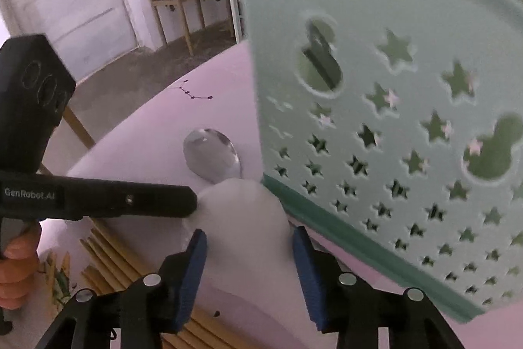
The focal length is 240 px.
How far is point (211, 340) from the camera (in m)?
0.108
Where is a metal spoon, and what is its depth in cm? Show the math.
Position in the image: (210, 154)
Opposite edges: (186, 161), (235, 149)
Apparent span = sqrt((235 - 186)^2 + (161 - 149)^2) = 50 px
Physical span: about 4.1 cm
Depth = focal length * physical span / apparent span = 240 * 4.1 / 50 = 19.7 cm
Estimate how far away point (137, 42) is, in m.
1.518
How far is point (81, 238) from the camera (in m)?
0.158
